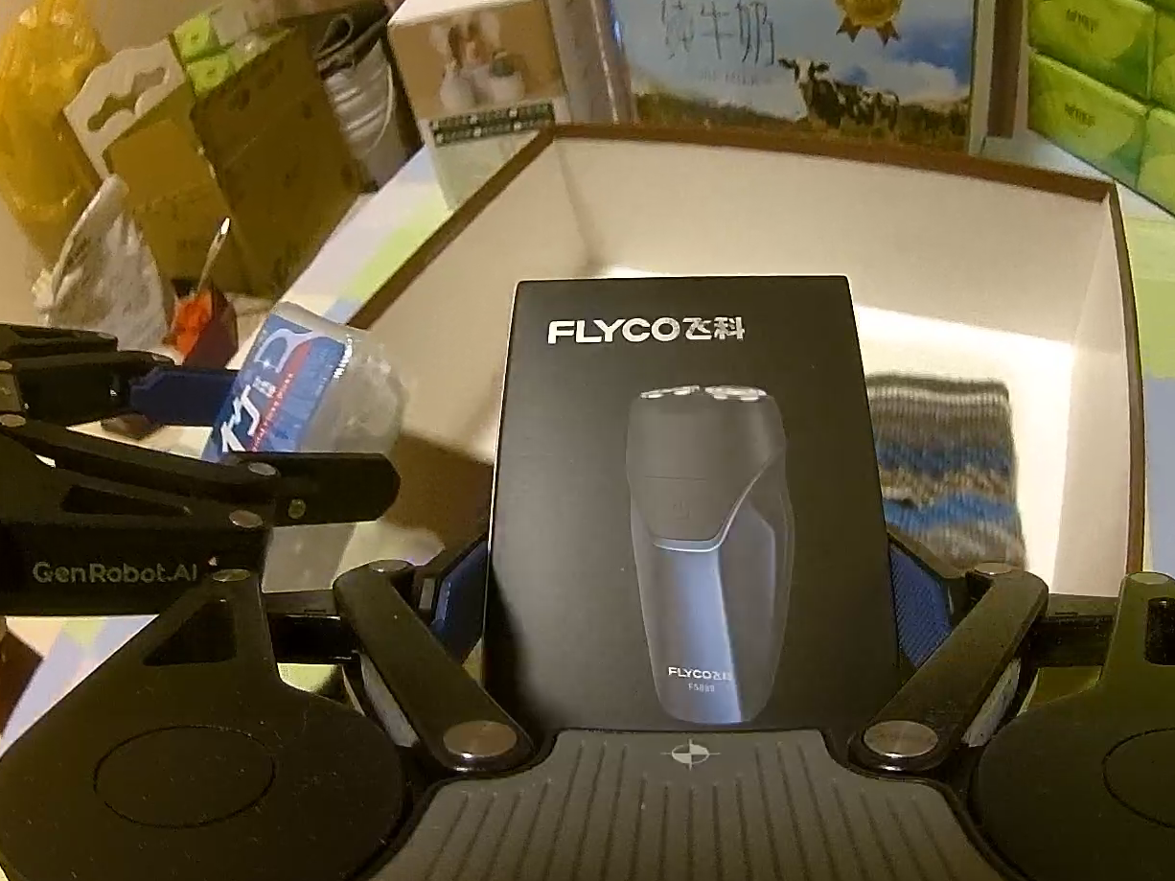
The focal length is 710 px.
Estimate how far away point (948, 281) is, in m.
0.379
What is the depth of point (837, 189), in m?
0.370
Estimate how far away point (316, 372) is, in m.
0.182
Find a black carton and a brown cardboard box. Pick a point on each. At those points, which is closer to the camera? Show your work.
Black carton: pixel (688, 543), depth ~ 11.7 cm
Brown cardboard box: pixel (257, 153), depth ~ 94.5 cm
Comparison: 11.7 < 94.5
Closer to the camera: black carton
